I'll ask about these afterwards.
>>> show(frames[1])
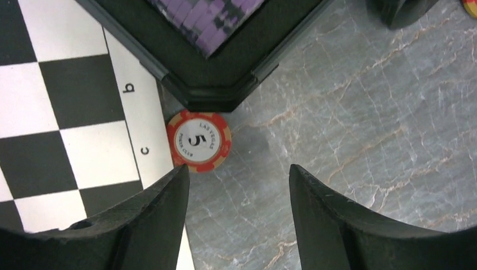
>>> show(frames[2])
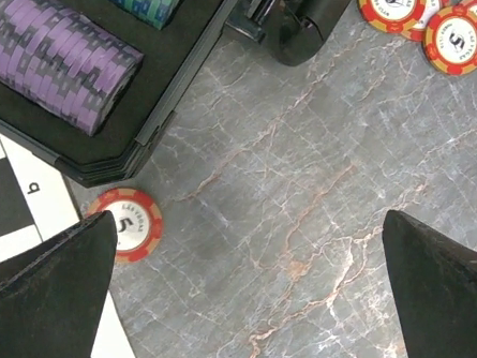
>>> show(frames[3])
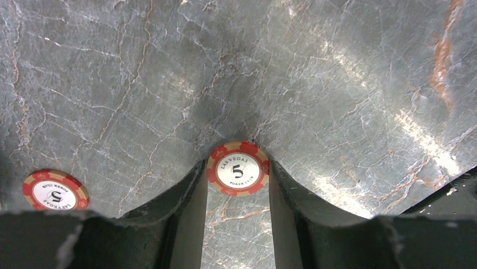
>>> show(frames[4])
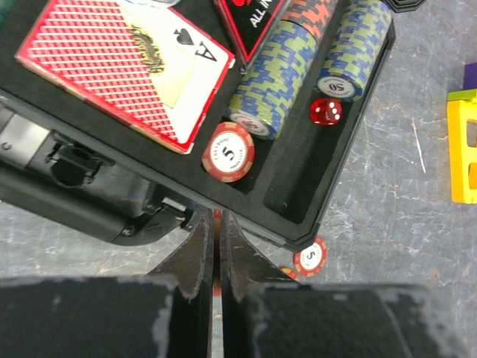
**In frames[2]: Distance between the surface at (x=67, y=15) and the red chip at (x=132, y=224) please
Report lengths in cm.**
11.3 centimetres

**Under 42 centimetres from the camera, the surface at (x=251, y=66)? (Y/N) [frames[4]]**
Y

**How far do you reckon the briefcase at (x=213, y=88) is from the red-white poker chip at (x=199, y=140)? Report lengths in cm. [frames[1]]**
6.7 centimetres

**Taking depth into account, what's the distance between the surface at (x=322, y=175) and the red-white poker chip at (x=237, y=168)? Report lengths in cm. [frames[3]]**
5.6 centimetres

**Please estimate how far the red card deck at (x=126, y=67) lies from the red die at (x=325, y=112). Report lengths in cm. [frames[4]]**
15.2 centimetres

